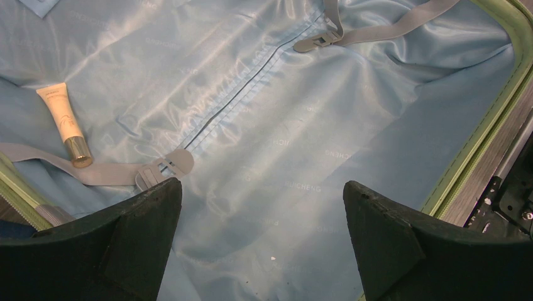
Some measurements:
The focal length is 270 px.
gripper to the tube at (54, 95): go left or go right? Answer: left
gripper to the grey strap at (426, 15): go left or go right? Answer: right
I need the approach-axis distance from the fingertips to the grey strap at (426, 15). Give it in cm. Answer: 23.0
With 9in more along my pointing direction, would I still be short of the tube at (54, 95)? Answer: Nope
